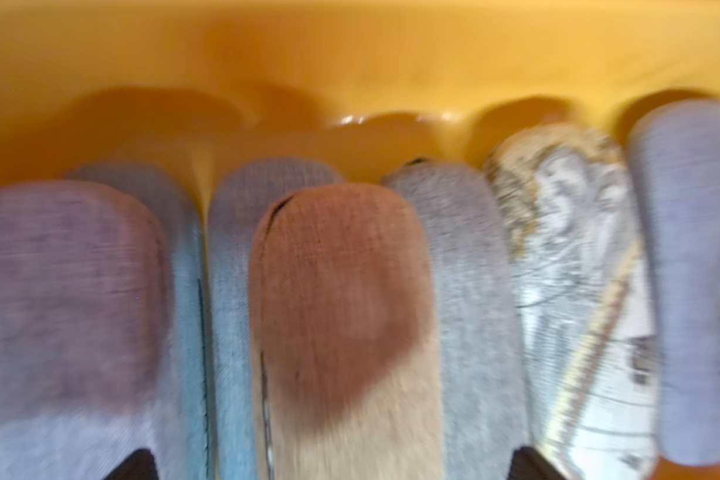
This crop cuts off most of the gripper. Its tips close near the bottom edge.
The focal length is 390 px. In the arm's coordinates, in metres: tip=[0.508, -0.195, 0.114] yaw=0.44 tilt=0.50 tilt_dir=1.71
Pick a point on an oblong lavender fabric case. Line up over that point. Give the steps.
Oblong lavender fabric case: pixel (696, 160)
Spot straight below the gripper: (320, 441)
Error right in the image ≈ 0.174 m
Error up in the image ≈ 0.085 m
Image right, in the arm's axes = (cos(yaw), sin(yaw)) = (cos(0.44), sin(0.44)) = (0.905, 0.426)
Image up, in the arm's axes = (-sin(yaw), cos(yaw)) = (-0.426, 0.905)
Move = error right × image right + error up × image up = 0.174 × (0.905, 0.426) + 0.085 × (-0.426, 0.905) = (0.121, 0.151) m
Goal = tip + move = (0.508, -0.195) + (0.121, 0.151) = (0.629, -0.044) m
Length of the move = √(0.121² + 0.151²) = 0.193 m
Lined up already (within 0.02 m)? 0.193 ≥ 0.02, so no
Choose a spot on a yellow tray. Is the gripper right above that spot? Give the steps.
Yellow tray: pixel (204, 70)
Spot straight below the gripper: (320, 441)
Error right in the image ≈ -0.035 m
Error up in the image ≈ 0.108 m
Image right, in the arm's axes = (cos(yaw), sin(yaw)) = (cos(0.44), sin(0.44)) = (0.905, 0.426)
Image up, in the arm's axes = (-sin(yaw), cos(yaw)) = (-0.426, 0.905)
Move = error right × image right + error up × image up = -0.035 × (0.905, 0.426) + 0.108 × (-0.426, 0.905) = (-0.078, 0.083) m
Goal = tip + move = (0.508, -0.195) + (-0.078, 0.083) = (0.430, -0.112) m
Length of the move = √((-0.078)² + 0.083²) = 0.114 m
Lined up (within 0.02 m)? 0.114 ≥ 0.02, so no
